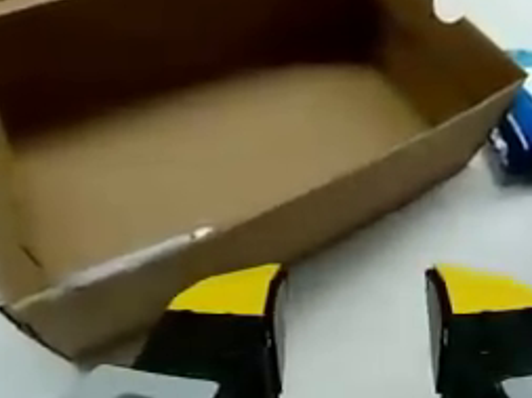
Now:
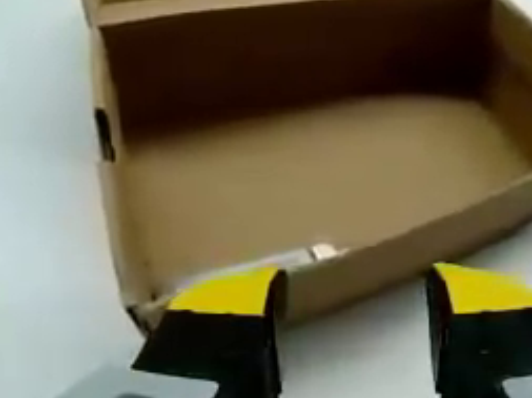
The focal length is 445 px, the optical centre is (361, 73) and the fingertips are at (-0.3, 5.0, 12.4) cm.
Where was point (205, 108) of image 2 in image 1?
[87, 96]
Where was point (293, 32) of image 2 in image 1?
[166, 10]
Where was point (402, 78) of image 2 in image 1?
[291, 48]
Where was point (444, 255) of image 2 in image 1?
[340, 227]
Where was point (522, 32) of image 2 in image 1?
out of view
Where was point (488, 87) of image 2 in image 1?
[378, 49]
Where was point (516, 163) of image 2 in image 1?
[411, 124]
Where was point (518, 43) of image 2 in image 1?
[404, 2]
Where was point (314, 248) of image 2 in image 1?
[196, 231]
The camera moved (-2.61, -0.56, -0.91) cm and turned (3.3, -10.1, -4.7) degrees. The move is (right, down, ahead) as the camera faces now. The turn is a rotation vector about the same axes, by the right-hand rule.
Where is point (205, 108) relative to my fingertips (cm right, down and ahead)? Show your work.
Same point in image 1: (87, 96)
Lens distortion: too large to triangulate
Estimated depth: about 28.0 cm
Right of the camera: about -10.3 cm
Down from the camera: about 2.3 cm
Offset = (right, down, depth) - fingertips = (-10.3, 2.3, 28.0) - (-0.3, 5.0, 12.4) = (-10.0, -2.7, 15.6) cm
Between the fingers? no
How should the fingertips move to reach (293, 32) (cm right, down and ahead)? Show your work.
Same point in image 1: (166, 10)
Lens distortion: too large to triangulate
Estimated depth: about 27.4 cm
Right of the camera = (x - centre x) * depth / focal length = (293 - 361) * 27.4 / 445 = -4.2 cm
Down from the camera = (y - centre y) * depth / focal length = (32 - 73) * 27.4 / 445 = -2.5 cm
Offset = (right, down, depth) - fingertips = (-4.2, -2.5, 27.4) - (-0.3, 5.0, 12.4) = (-3.9, -7.5, 15.0) cm
Between the fingers? no
